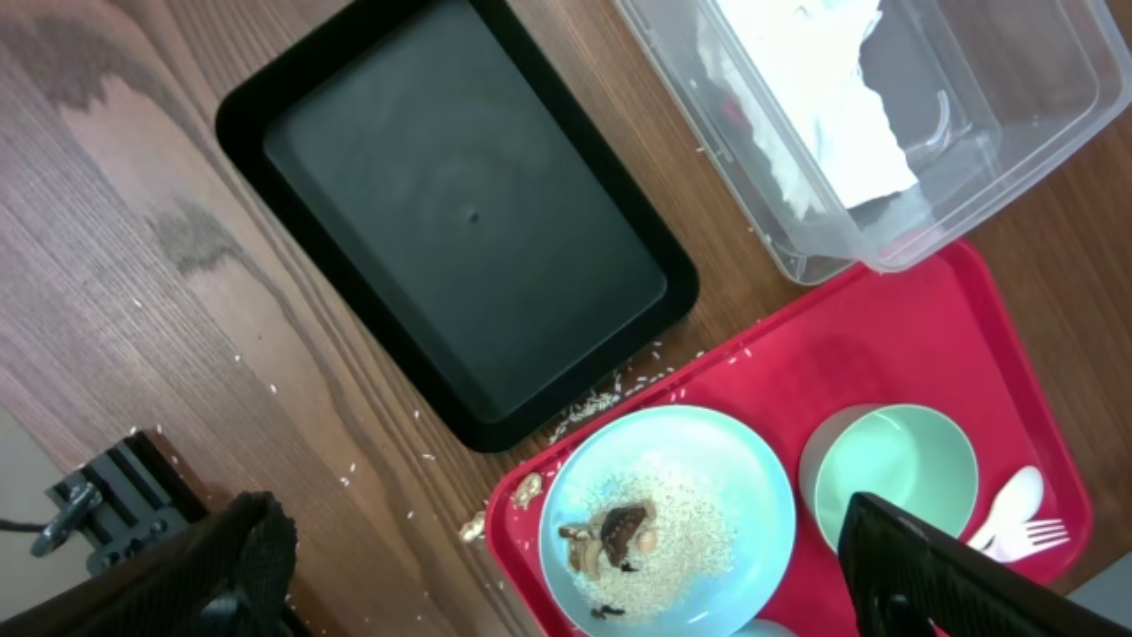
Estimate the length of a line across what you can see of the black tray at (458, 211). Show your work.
True size: about 20.8 cm
Edges: (339, 294), (581, 112)
Size in pixels = sqrt((581 - 339)^2 + (294 - 112)^2) = 303 px
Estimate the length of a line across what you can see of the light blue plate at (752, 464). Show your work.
True size: about 18.7 cm
Edges: (540, 521), (795, 521)
Size in pixels = 795 - 540 = 255 px
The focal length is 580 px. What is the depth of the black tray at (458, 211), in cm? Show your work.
Distance from the camera = focal length * true size / size in pixels = 580 * 20.8 / 303 = 39.8 cm
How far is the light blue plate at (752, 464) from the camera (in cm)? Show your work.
Distance from the camera = focal length * true size / size in pixels = 580 * 18.7 / 255 = 42.5 cm
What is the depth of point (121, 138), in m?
0.371
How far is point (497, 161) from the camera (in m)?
0.394
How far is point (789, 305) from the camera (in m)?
0.421
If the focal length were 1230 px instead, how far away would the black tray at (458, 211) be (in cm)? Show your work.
Distance from the camera = focal length * true size / size in pixels = 1230 * 20.8 / 303 = 84.4 cm
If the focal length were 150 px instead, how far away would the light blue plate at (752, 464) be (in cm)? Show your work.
Distance from the camera = focal length * true size / size in pixels = 150 * 18.7 / 255 = 11.0 cm
